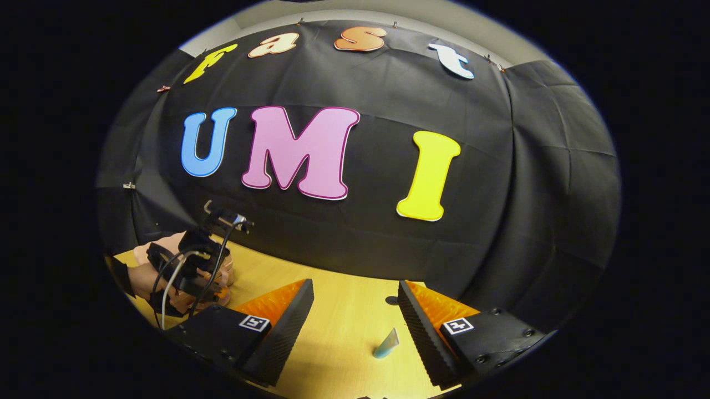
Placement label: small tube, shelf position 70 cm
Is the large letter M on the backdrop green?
No, it is pinkish purple.
The table located at column 338, row 321 vs pixel column 350, row 246: is the first one nearer the camera?
yes
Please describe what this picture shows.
A fisheye view shows two gripper fingers above a light wooden table bearing a small tube, with a person's hand and some cabled equipment at the left and colourful letters spelling "Fast UMI" on a black cloth backdrop.
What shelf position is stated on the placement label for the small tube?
70 cm
How far off is pixel column 384, row 172 from whoever took this picture? Answer in a sentence.
I'd estimate 49.0cm.
